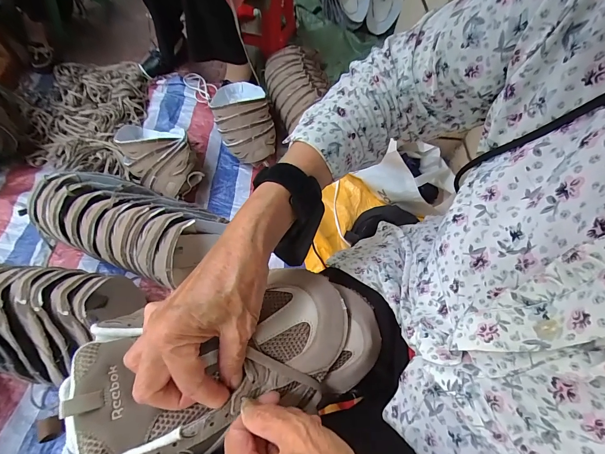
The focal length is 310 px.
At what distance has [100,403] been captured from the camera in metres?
0.224

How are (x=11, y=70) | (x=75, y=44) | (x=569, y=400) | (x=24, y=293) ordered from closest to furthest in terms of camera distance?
1. (x=569, y=400)
2. (x=24, y=293)
3. (x=11, y=70)
4. (x=75, y=44)

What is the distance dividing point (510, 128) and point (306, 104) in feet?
2.859

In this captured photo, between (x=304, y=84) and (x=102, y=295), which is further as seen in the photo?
(x=304, y=84)

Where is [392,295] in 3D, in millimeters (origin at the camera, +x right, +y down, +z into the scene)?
(95, 72, 322)

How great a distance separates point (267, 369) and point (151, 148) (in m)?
0.752

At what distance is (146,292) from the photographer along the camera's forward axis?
76.2cm

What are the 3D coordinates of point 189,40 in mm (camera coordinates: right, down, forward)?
(-392, -645, 1060)

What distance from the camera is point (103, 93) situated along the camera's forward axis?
1.072 meters

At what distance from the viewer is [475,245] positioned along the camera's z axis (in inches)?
9.00

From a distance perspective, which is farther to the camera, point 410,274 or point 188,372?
point 410,274

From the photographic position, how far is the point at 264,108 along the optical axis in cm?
93.3

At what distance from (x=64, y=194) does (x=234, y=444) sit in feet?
2.438

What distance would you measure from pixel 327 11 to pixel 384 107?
5.934 feet

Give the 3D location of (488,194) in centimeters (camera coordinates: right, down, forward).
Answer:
(13.6, -2.4, 22.5)

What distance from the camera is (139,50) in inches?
52.19

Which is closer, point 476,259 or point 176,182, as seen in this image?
point 476,259

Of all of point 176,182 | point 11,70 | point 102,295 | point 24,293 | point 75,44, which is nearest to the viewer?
point 24,293

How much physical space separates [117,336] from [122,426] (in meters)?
0.070

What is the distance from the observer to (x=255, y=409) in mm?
226

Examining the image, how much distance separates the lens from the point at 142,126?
107.5 cm

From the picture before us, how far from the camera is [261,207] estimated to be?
229mm

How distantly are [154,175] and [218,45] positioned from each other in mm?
516
